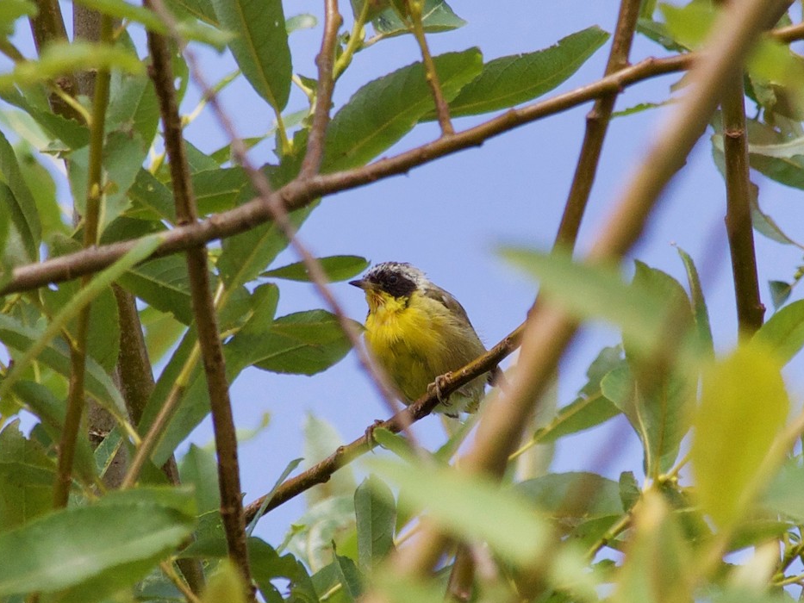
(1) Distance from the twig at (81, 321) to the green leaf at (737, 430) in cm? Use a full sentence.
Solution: The straight-line distance between the green leaf at (737, 430) and the twig at (81, 321) is 34.3 centimetres.
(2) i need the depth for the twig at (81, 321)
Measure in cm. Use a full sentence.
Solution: The distance from the camera to the twig at (81, 321) is 70.8 centimetres.
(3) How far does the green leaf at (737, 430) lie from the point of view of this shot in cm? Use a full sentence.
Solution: The green leaf at (737, 430) lies at roughly 43.9 centimetres from the camera.
